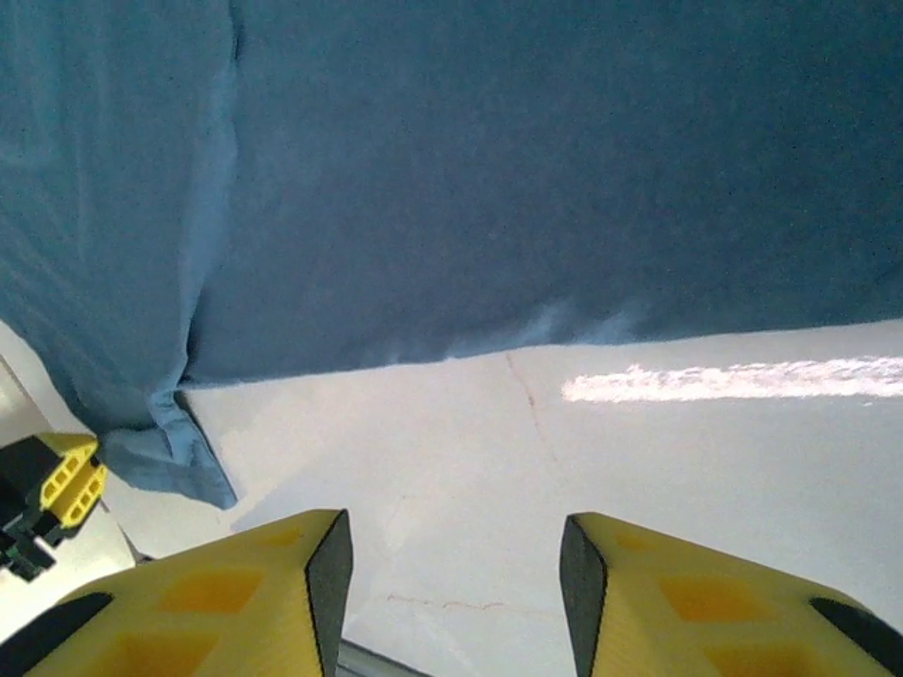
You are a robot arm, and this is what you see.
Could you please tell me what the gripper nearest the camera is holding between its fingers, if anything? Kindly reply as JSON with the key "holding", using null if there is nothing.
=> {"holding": null}
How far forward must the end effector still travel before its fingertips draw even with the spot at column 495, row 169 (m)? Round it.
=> The approach-axis offset between the TCP and the spot at column 495, row 169 is 0.08 m.
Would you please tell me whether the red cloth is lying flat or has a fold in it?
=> The cloth is blue, and it has a fold.
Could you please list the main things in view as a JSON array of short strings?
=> ["blue cloth", "pale work surface", "two yellow gripper fingers in the foreground", "yellow and black gripper at the left edge"]
